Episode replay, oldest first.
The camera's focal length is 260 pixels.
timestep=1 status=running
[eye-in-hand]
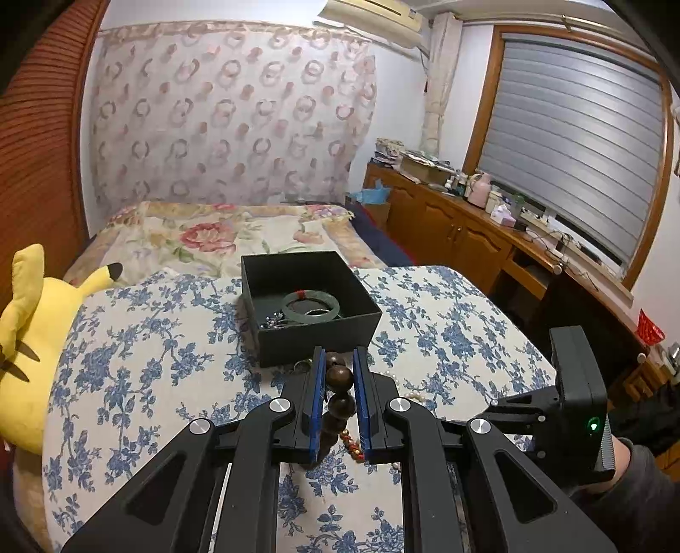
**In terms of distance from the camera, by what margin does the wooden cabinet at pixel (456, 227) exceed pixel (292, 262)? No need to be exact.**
About 112cm.

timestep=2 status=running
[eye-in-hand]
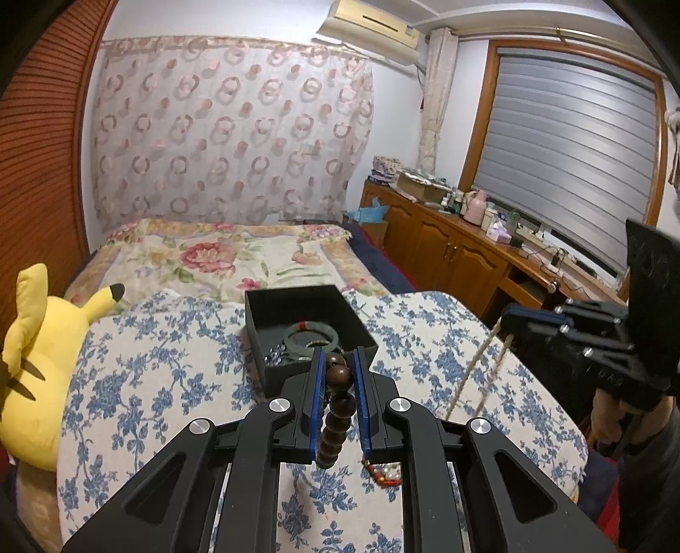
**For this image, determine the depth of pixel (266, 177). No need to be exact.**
About 189cm.

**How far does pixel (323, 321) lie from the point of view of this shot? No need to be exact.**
About 39cm.

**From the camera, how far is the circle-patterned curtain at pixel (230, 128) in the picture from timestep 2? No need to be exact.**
About 154cm.

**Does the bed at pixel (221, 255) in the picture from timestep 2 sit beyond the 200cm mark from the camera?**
No.

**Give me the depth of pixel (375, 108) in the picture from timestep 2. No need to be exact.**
About 189cm.

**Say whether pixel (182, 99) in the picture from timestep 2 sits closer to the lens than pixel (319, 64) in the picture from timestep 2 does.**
Yes.

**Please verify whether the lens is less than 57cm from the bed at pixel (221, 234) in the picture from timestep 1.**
No.

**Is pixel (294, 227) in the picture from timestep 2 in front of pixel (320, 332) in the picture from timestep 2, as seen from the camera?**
No.

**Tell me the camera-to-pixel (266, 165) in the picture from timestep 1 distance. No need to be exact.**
About 185cm.

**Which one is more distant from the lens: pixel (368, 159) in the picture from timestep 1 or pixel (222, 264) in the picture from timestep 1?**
Pixel (368, 159) in the picture from timestep 1.

